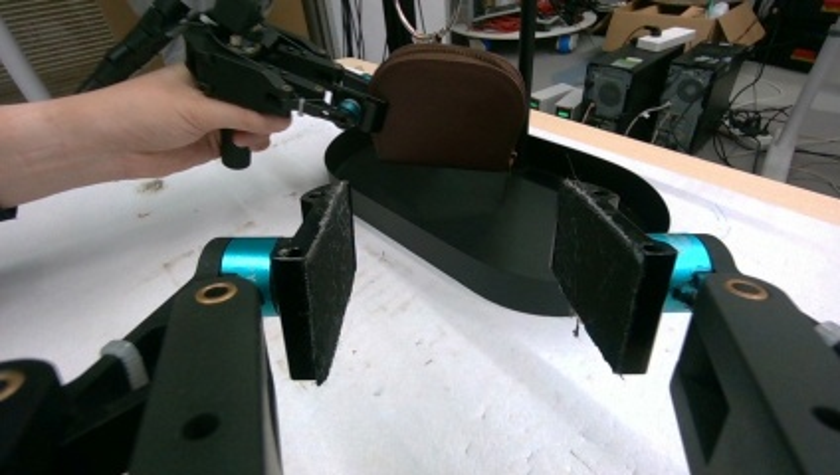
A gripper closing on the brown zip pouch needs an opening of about 10.1cm.
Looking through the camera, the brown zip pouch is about 29.5cm away.
